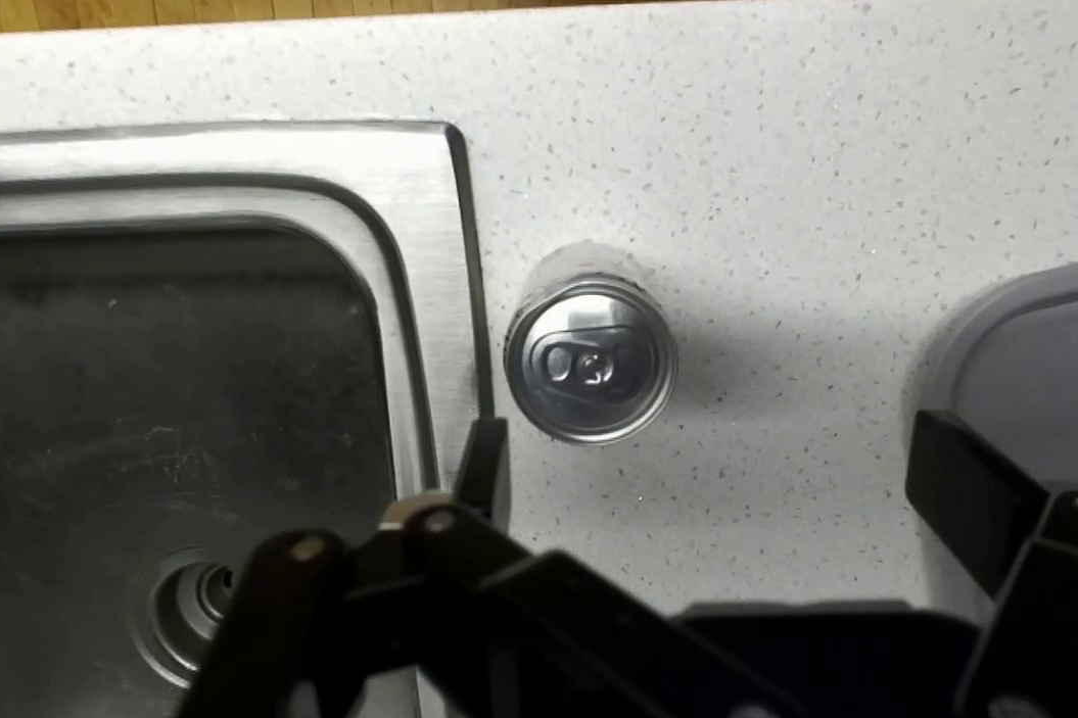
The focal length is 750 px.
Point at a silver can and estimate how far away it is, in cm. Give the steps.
Location: (588, 345)
Endpoints: (511, 389), (658, 306)
Apparent size = √((658 − 511)² + (389 − 306)²) = 169 px
Actual size ≈ 5.3 cm
Depth = focal length × actual size / apparent size = 750 × 5.3 / 169 = 23.5 cm
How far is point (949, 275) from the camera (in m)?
0.330
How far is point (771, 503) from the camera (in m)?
0.359
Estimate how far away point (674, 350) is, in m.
0.235
